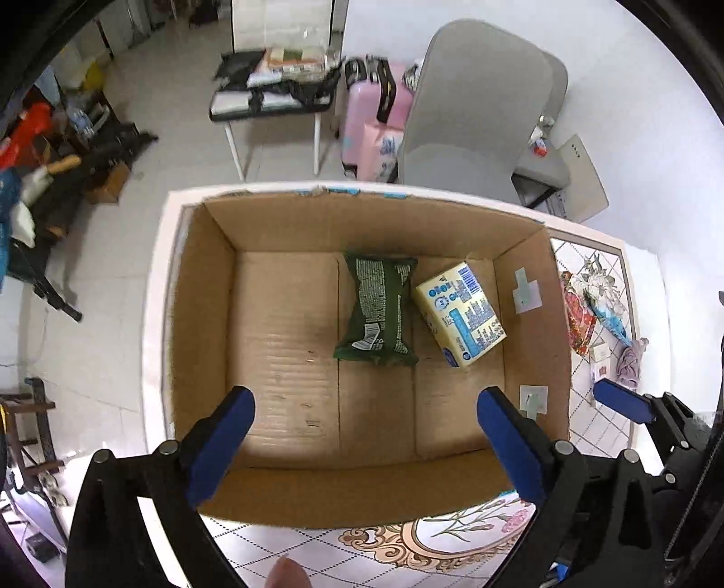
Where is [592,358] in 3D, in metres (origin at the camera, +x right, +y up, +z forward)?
(0.379, -0.084, 0.341)

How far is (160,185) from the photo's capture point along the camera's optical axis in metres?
1.02

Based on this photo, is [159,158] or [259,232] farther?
[159,158]

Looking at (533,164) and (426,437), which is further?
(533,164)

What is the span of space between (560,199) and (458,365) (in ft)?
3.70

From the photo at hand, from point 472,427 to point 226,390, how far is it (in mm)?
278

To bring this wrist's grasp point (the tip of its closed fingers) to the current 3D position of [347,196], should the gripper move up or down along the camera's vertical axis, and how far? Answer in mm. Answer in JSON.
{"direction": "up", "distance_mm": 123}

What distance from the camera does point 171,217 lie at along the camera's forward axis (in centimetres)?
29.3

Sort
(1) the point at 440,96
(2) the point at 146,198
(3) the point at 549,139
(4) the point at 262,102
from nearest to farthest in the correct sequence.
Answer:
1. (1) the point at 440,96
2. (4) the point at 262,102
3. (3) the point at 549,139
4. (2) the point at 146,198

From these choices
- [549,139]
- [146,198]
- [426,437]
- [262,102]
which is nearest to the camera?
[426,437]

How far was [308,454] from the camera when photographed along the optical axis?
0.26 meters

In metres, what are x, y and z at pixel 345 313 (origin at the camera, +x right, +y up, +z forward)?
(-0.021, -0.006, 0.296)

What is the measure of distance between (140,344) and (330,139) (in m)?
1.29

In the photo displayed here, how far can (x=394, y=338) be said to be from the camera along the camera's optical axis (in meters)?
0.25

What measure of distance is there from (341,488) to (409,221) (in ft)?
0.83

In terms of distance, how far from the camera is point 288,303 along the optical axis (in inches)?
11.34

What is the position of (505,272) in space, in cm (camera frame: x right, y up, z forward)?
(17.5, 4.5, 31.2)

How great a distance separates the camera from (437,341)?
0.29 meters

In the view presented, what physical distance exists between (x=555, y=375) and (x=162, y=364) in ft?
1.42

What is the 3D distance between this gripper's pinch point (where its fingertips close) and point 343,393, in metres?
0.16

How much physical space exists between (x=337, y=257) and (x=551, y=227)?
0.36m

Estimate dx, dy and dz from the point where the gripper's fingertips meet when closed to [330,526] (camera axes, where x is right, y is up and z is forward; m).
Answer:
(-0.024, -0.120, 0.021)

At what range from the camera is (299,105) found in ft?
2.32

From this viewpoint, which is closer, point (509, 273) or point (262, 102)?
point (509, 273)

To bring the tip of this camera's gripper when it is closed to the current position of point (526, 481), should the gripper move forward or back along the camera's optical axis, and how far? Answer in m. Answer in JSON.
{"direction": "back", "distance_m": 0.067}

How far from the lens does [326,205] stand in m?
0.22

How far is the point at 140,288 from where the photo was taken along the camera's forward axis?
927mm
